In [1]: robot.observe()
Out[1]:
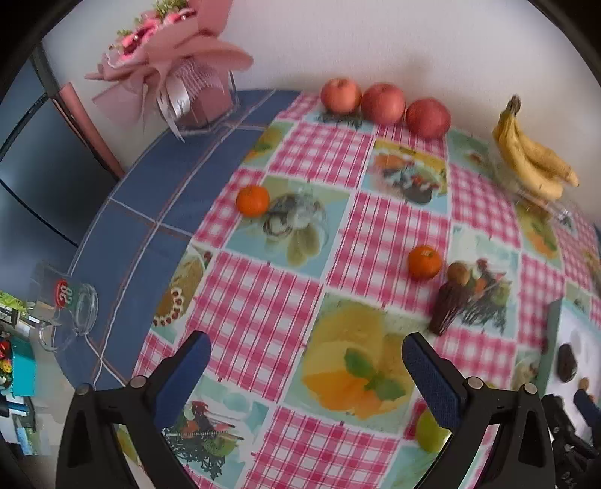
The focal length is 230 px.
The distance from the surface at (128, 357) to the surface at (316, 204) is three hundred five millimetres.
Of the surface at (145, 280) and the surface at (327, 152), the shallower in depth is the surface at (145, 280).
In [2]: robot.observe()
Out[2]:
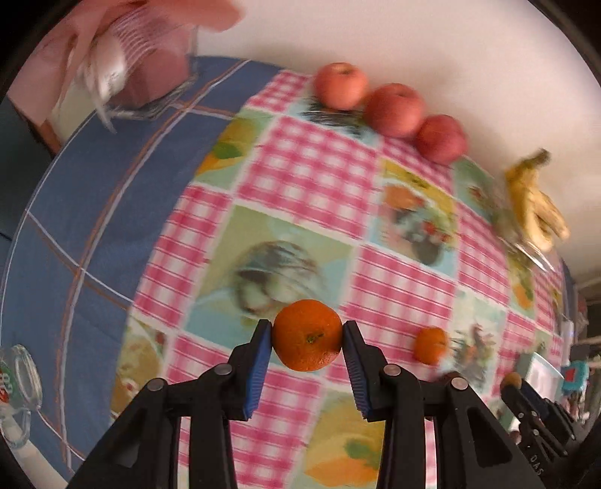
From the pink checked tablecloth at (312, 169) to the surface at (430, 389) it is two hundred seven millimetres.
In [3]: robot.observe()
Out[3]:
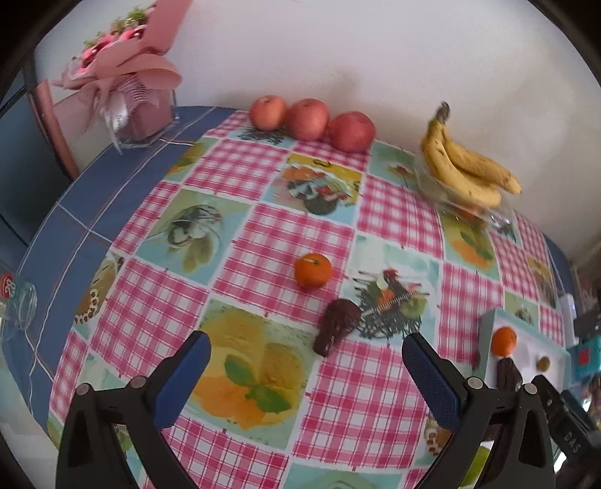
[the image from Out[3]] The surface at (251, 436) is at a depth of one hundred fifty-seven millimetres.
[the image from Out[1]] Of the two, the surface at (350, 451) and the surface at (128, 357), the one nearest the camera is the surface at (350, 451).
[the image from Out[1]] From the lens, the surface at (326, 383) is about one hundred ninety millimetres away.
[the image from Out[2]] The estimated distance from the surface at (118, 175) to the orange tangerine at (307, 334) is two hundred fifty-four millimetres.
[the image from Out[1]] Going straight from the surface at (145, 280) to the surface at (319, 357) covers two hundred thirty-four millimetres.
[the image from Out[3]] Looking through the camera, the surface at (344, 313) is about one hundred ninety-three millimetres away.
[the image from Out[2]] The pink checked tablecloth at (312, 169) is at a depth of two hundred fourteen millimetres.
